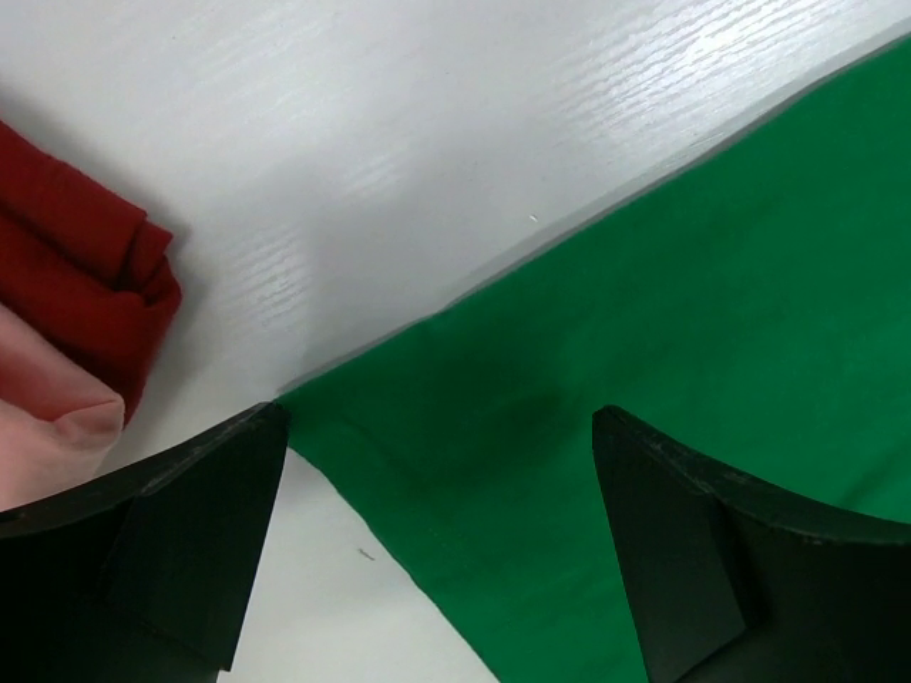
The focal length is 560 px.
If the photo were flipped horizontally, which side would the dark red tee be on, left or right?
right
Hooking the green cloth @ (732, 309) and towing it rightward across the picture would take it which way, toward the centre or away from the centre?
away from the centre
